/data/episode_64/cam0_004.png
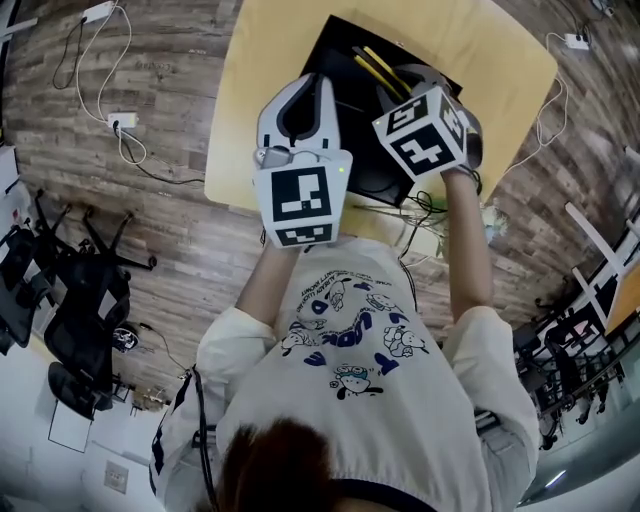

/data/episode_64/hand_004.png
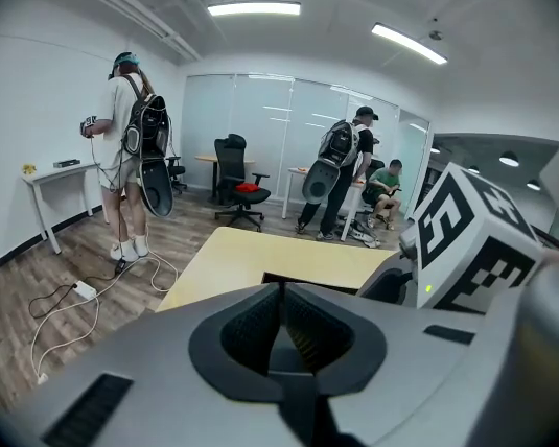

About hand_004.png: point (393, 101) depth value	2.27 metres.
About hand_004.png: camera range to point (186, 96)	2.40 metres.
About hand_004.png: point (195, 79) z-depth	2.26 metres.
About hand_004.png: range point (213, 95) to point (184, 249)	2.96 metres.
